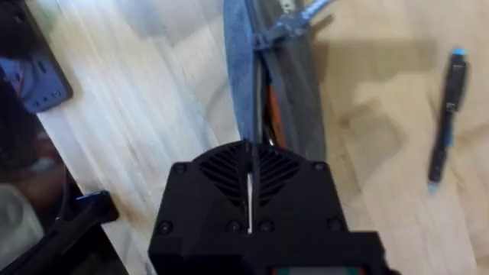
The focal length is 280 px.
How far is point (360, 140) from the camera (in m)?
0.303
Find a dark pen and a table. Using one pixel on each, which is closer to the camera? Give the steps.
Dark pen: pixel (448, 114), depth ~ 27.8 cm
Table: pixel (153, 114), depth ~ 34.0 cm
Depths: 27.8 < 34.0
Closer to the camera: dark pen
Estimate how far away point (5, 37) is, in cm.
32.0
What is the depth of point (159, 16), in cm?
31.1
